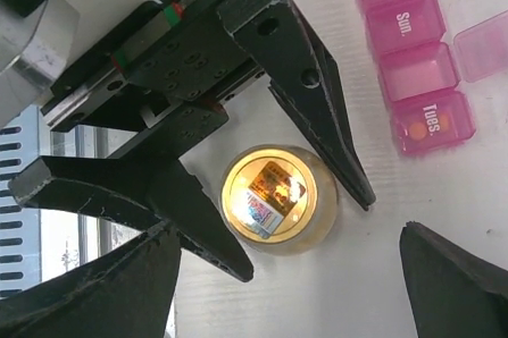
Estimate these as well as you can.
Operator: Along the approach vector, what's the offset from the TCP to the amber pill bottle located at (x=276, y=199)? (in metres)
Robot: 0.018
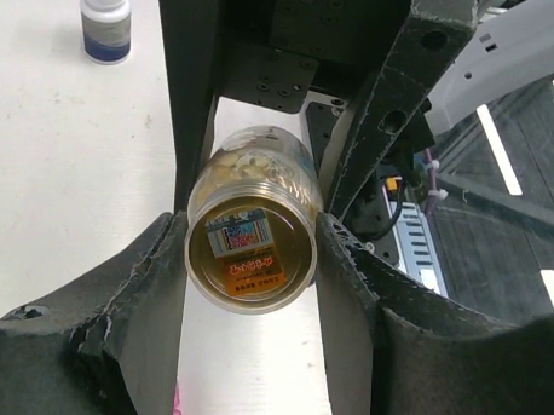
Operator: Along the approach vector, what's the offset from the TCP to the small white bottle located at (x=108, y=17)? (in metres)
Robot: 0.330
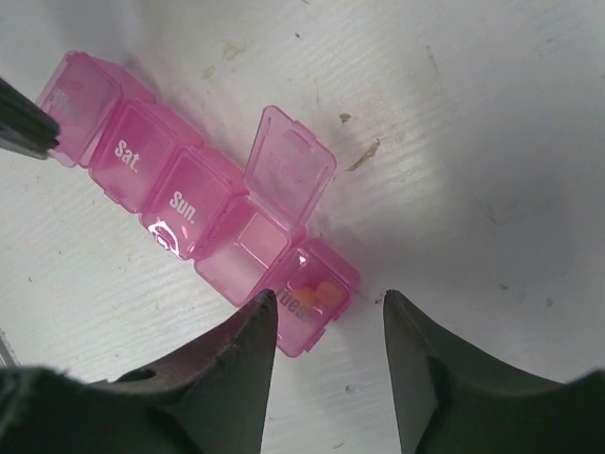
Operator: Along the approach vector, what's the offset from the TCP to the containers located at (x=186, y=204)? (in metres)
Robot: 0.030
